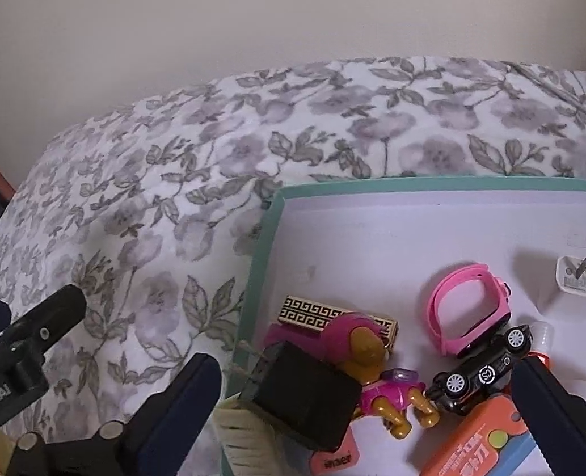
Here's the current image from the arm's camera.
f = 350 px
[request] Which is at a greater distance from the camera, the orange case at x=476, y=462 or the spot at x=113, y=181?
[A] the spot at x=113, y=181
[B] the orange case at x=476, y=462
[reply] A
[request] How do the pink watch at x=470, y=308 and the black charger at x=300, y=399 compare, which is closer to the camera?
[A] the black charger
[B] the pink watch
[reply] A
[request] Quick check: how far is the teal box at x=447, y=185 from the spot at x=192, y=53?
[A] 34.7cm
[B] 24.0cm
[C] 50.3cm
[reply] C
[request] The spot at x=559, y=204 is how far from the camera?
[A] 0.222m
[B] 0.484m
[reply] A
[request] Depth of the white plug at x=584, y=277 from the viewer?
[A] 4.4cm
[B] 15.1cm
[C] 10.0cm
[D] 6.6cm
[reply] B
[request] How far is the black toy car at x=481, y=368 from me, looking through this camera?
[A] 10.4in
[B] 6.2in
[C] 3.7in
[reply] B
